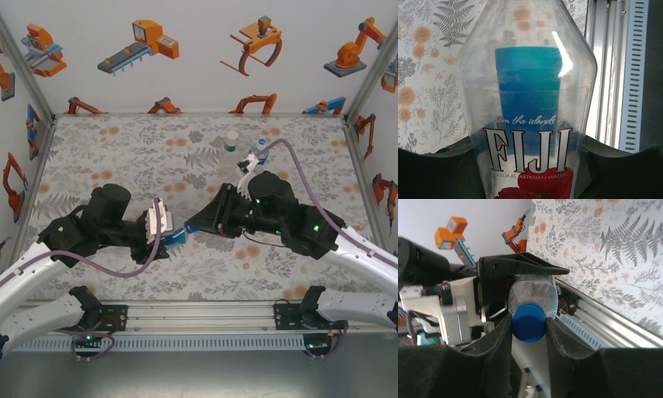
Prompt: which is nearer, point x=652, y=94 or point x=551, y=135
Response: point x=551, y=135

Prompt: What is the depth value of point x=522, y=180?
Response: ~7.0cm

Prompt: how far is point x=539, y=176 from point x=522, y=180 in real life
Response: ~0.8cm

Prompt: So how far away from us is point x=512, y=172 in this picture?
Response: ~6.9cm

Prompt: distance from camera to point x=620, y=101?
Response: ~33.8cm

